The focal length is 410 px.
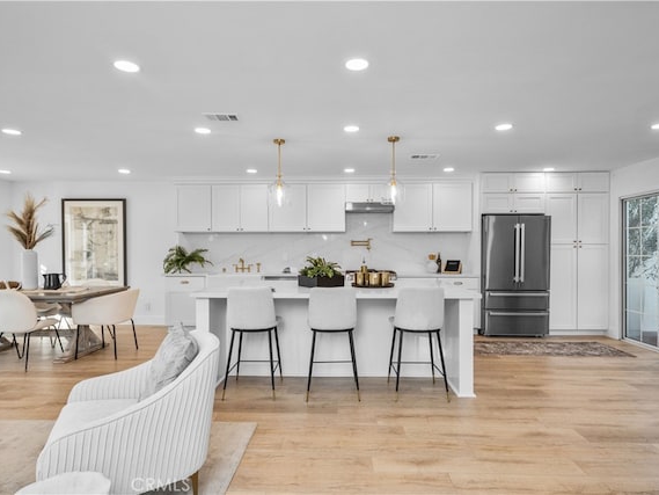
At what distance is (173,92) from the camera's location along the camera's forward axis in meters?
2.93

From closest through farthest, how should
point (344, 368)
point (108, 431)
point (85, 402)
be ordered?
point (108, 431), point (85, 402), point (344, 368)

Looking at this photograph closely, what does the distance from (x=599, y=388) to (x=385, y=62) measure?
3.55 m

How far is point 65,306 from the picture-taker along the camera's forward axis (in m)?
4.94

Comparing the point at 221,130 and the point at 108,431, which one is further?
the point at 221,130

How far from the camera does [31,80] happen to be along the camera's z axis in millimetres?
2709

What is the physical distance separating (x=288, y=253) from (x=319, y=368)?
3061mm

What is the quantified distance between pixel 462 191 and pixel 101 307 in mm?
5270

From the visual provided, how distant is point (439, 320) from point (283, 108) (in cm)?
218

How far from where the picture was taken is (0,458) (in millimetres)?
2517

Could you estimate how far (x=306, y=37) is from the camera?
2.18 m

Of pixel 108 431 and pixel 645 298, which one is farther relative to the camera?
pixel 645 298

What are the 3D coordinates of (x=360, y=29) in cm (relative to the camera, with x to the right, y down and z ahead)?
(16, -111, 210)

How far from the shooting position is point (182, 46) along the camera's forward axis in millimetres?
2270

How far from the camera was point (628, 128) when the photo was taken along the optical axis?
3.93 m

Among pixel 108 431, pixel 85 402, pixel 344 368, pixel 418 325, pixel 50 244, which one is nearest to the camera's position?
pixel 108 431

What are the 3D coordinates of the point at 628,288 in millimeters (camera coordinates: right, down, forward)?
(4257, 578, 5944)

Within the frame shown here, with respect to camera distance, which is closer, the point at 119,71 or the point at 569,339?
the point at 119,71

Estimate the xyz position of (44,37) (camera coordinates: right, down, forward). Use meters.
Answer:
(-1.52, -1.12, 2.16)

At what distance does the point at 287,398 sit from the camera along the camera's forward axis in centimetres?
355

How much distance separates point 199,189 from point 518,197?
4926mm

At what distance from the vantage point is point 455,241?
681 cm

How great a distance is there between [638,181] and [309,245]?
473 centimetres
